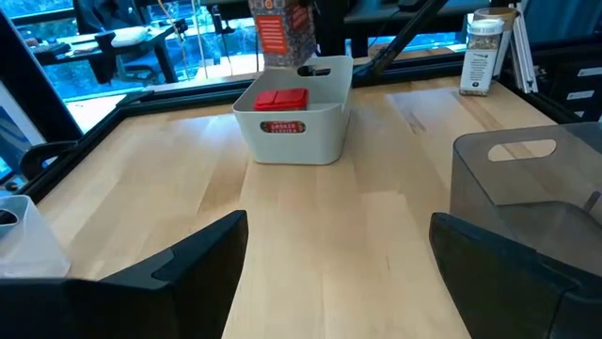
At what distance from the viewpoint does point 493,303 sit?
74 mm

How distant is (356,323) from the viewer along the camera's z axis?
0.227m

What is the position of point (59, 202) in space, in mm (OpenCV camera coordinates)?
(-323, 40, 399)

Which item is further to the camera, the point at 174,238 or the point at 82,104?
the point at 82,104

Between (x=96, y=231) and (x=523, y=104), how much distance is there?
1.964ft

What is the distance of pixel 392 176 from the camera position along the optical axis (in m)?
0.355

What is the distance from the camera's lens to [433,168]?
1.176 feet

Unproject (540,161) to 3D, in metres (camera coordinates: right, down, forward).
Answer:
(0.207, -0.010, 0.264)

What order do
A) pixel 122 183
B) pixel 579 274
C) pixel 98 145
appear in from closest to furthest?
pixel 579 274
pixel 122 183
pixel 98 145

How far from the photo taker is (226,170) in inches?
16.10

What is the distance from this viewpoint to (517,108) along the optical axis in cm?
44.1

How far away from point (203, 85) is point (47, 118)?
2.725ft

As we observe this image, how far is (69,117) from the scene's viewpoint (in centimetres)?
115.2

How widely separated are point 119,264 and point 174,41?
2.213m

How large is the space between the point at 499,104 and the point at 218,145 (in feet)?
1.420

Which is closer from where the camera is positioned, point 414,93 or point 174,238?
point 174,238

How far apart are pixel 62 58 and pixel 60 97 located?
777 mm

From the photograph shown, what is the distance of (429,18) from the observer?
509 mm

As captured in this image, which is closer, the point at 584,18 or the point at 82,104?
the point at 584,18

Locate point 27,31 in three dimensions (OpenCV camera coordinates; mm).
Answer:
(-2601, -1331, 2845)

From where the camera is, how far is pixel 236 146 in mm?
459

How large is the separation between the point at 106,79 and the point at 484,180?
128.24 inches

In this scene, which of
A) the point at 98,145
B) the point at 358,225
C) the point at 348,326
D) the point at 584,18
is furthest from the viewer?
the point at 584,18
